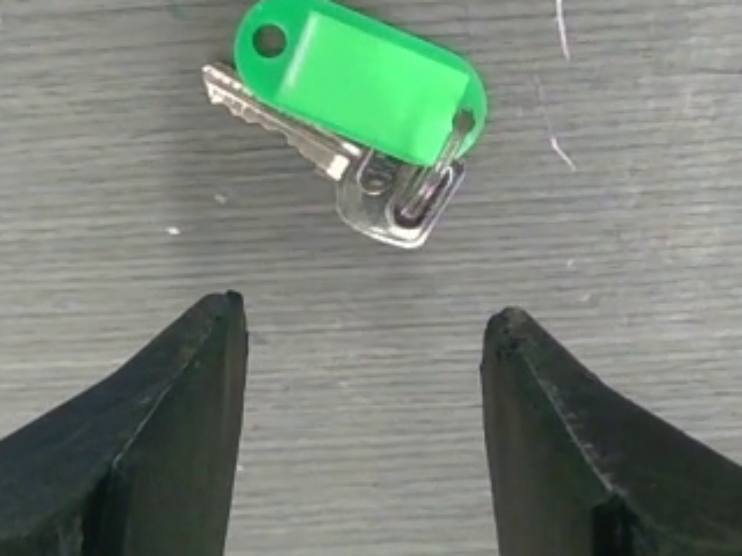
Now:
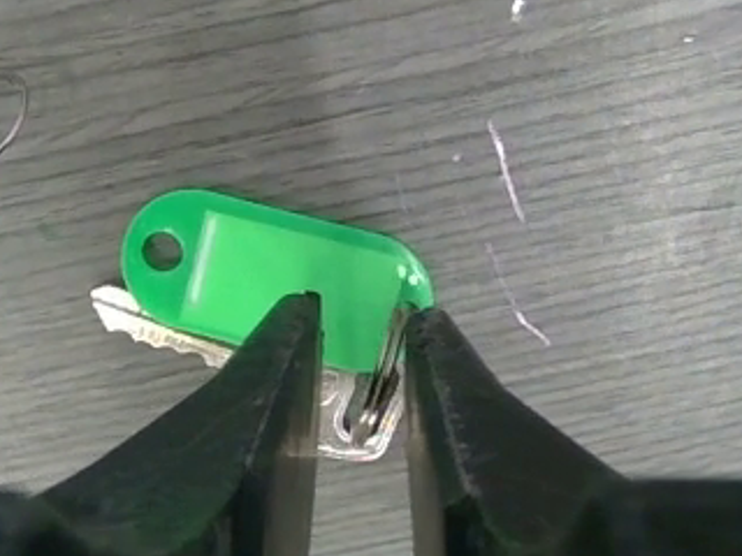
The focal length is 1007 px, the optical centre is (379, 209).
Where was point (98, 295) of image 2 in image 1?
[208, 71]
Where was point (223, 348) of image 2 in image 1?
[304, 134]
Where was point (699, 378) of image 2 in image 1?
[695, 219]
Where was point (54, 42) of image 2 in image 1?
out of view
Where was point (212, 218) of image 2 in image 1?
[314, 18]
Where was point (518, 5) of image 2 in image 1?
out of view
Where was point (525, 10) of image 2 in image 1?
out of view
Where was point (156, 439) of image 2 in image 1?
on the gripper
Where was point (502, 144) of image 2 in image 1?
out of view
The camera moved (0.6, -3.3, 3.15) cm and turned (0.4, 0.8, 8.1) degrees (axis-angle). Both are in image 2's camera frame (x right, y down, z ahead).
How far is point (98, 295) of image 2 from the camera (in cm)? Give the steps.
Same point in image 1: (208, 71)
Lens distortion: small
Without the rotation = (208, 71) rotated by (-0.4, -0.8, -8.1) degrees = (176, 104)
Shift in y = 104 - 295 = -191 px
Pixels from centre = 104 - 209 = -105 px
Depth = (focal length * move down - pixels from centre * move ahead) / shift = (1007 * (-3.3) - (-105) * 3.15) / (-191) = (-3323.1 - (-330.75)) / (-191) = -2992.35 / (-191) = 15.7 cm
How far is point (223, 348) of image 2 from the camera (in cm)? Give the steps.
Same point in image 1: (304, 134)
Lens distortion: small
Without the rotation = (304, 134) rotated by (-0.4, -0.8, -8.1) degrees = (281, 153)
Shift in y = 153 - 348 = -195 px
Pixels from centre = 153 - 209 = -56 px
Depth = (focal length * move down - pixels from centre * move ahead) / shift = (1007 * (-3.3) - (-56) * 3.15) / (-195) = (-3323.1 - (-176.4)) / (-195) = -3146.7 / (-195) = 16.1 cm
